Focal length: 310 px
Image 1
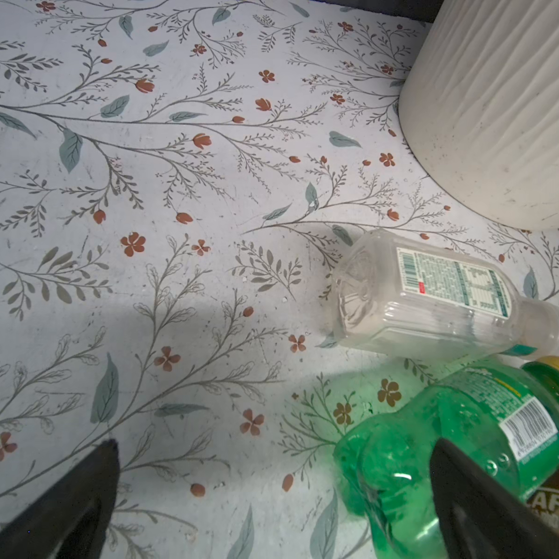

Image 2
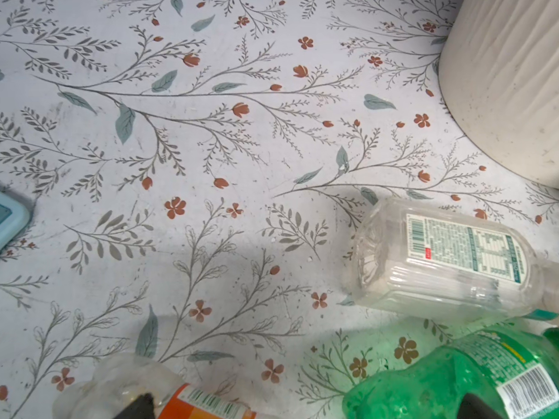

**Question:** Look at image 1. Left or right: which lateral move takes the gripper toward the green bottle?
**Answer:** right

